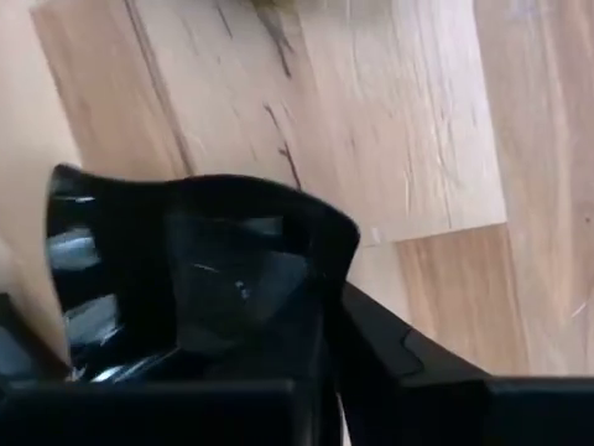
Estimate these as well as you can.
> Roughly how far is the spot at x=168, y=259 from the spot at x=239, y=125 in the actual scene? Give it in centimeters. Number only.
5.0
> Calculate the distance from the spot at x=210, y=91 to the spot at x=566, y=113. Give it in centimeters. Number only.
10.0
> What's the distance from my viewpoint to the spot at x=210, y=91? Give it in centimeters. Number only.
12.4
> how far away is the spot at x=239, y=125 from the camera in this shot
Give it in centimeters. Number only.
12.5
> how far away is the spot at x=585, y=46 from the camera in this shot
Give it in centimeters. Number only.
10.0
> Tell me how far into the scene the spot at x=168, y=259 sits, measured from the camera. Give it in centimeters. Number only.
13.3
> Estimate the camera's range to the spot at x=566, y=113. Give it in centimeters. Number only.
10.5
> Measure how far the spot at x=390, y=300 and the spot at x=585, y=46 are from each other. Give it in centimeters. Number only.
8.5
